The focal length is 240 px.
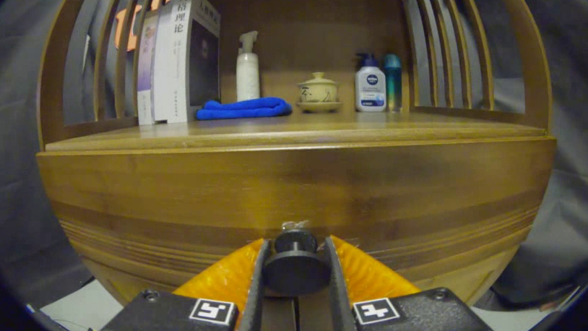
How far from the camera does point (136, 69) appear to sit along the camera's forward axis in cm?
29.5

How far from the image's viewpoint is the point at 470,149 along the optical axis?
5.27 inches

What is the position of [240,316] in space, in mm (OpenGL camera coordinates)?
(-21, -67, -71)

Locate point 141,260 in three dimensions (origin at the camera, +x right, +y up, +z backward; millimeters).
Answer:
(-129, -94, -155)

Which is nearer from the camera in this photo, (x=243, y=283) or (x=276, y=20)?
(x=243, y=283)

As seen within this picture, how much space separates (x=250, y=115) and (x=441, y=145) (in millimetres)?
258

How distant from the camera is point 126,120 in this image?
0.299 m

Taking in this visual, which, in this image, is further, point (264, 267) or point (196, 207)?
point (196, 207)

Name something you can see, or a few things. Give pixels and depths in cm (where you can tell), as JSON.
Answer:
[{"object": "teal bottle", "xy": [393, 79], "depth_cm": 43.3}, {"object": "wooden cabinet", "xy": [294, 188], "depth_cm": 14.0}, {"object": "countertop", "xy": [410, 130]}, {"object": "white spray bottle", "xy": [247, 69], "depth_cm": 40.3}, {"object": "small lidded ceramic cup", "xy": [319, 91], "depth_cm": 38.7}, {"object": "round dark knob", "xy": [295, 264], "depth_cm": 11.1}]

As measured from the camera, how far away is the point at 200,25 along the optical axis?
0.315 meters

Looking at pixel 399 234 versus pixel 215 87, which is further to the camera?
pixel 215 87

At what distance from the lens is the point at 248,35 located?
0.396m

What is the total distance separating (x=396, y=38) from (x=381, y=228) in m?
0.490

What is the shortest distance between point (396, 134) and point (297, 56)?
389mm

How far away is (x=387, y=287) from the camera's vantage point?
85 mm

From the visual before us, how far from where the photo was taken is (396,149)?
13.4 centimetres

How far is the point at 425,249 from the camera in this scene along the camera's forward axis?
153 mm

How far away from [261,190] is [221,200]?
0.027 meters
